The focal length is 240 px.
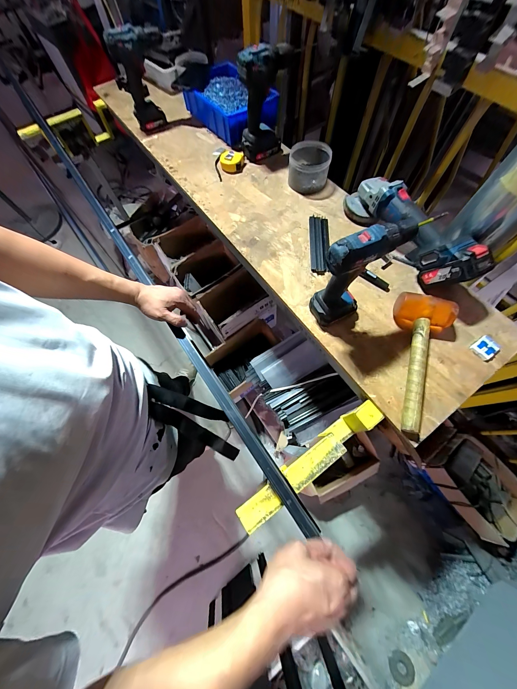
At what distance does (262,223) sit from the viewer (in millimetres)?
663

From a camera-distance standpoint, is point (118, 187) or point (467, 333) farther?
point (118, 187)

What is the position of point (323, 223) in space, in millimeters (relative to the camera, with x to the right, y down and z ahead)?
(178, -332, 656)

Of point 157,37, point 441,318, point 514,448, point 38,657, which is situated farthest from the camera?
point 514,448

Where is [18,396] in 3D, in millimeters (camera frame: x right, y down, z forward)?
(-198, 43, 197)

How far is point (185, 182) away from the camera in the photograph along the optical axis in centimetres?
75.2

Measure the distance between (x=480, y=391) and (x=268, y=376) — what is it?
0.825 m

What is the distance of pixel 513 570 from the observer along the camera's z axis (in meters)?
1.099

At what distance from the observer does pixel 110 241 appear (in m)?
2.107

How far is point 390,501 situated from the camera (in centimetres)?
120.6

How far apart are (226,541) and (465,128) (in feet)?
5.660

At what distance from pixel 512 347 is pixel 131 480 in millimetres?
789

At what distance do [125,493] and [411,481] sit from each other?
1374mm

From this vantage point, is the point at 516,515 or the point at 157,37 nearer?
the point at 157,37

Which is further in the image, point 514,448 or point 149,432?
point 514,448

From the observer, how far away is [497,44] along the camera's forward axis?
1.408 ft

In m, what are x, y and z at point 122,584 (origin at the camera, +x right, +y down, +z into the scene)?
(-0.611, 1.082, 1.077)

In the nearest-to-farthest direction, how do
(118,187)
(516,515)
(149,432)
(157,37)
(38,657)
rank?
(38,657) < (149,432) < (157,37) < (516,515) < (118,187)

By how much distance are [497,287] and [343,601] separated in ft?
2.990

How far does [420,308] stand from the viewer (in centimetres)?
49.9

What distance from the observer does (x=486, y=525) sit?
0.987m

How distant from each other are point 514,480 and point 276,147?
164.6 centimetres

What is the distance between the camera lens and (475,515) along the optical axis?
1.003 meters
